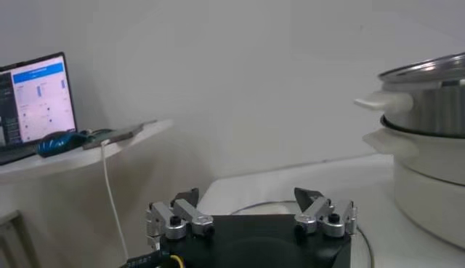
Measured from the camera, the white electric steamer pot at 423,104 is 27.6 centimeters away.
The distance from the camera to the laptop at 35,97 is 67.2 centimeters.
